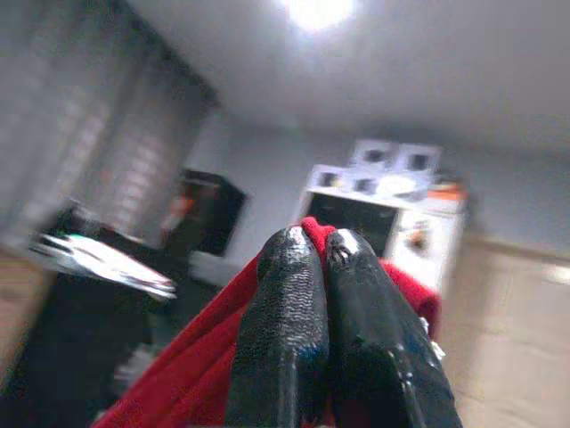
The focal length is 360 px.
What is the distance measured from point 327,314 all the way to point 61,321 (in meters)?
0.901

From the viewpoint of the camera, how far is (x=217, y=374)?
0.090 metres

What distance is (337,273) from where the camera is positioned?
0.240 ft

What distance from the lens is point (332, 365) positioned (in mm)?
62

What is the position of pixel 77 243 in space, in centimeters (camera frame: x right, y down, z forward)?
(-50.3, 5.6, 87.7)

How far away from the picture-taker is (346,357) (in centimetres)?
6.0

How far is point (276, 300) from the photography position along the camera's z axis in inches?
2.50

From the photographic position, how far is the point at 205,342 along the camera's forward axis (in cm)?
10.0

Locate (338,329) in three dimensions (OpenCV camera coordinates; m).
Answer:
(0.009, 0.019, 0.064)

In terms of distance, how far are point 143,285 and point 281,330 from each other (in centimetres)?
91.2

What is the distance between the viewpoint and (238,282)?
0.110 metres

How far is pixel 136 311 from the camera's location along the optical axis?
907 millimetres

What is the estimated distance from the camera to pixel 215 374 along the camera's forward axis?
0.297 ft

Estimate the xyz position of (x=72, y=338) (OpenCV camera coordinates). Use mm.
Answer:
(-476, 262, 811)
